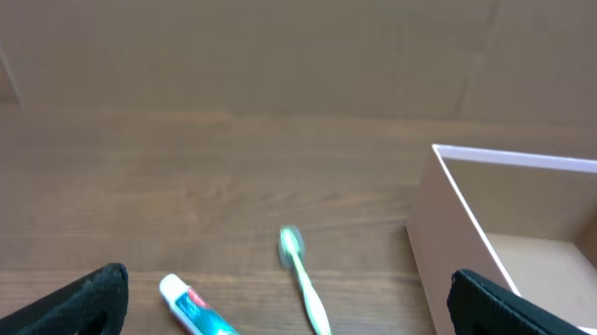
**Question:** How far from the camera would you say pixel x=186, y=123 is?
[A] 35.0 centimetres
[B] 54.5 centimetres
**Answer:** B

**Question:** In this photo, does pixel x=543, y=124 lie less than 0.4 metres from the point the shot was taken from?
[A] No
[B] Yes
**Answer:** A

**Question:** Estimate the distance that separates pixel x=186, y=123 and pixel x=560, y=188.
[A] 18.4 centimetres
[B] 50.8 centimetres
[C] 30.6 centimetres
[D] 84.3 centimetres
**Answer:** B

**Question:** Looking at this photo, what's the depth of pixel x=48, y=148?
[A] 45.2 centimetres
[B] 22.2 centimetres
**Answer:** A

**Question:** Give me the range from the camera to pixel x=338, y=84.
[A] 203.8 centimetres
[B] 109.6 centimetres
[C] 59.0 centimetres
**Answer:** C

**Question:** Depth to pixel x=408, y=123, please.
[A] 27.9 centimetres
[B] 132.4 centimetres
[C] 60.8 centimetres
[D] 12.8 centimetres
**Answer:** C

